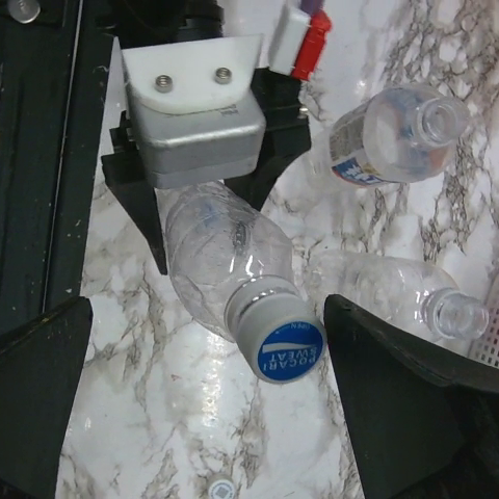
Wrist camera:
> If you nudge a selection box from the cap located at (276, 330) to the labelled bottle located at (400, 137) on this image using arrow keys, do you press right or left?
Right
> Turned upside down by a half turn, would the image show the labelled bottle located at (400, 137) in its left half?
Yes
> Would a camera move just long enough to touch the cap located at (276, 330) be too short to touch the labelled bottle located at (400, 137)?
Yes
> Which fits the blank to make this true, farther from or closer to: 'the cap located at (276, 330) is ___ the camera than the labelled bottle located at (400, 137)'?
Closer to
